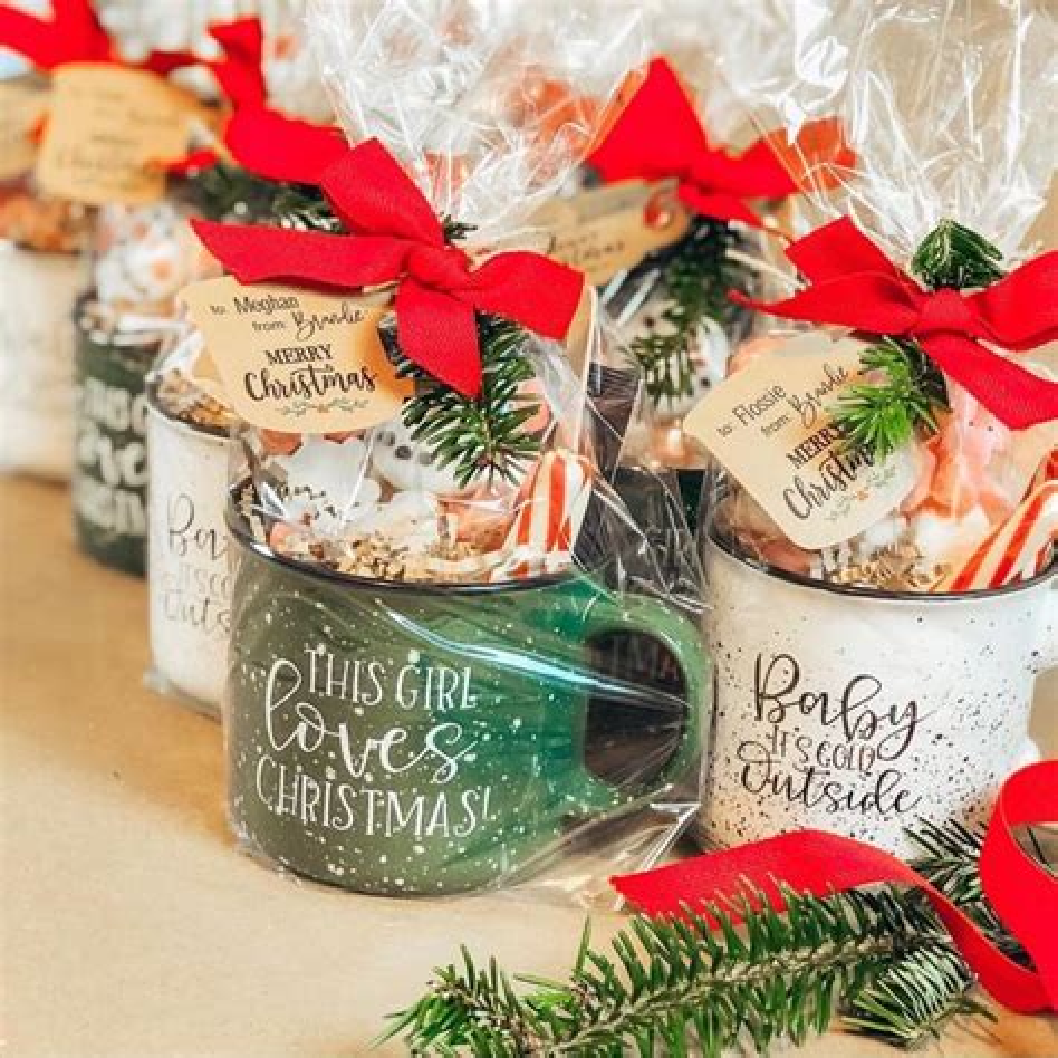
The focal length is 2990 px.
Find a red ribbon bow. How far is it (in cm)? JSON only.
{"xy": [402, 262], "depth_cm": 76.1}
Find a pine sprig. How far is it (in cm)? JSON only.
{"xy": [907, 360], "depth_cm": 74.8}
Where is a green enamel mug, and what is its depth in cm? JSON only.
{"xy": [436, 719], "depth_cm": 75.4}
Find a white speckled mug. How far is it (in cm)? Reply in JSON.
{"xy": [188, 556], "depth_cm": 85.2}
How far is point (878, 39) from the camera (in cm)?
80.9
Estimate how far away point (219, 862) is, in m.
0.791
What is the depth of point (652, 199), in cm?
88.6
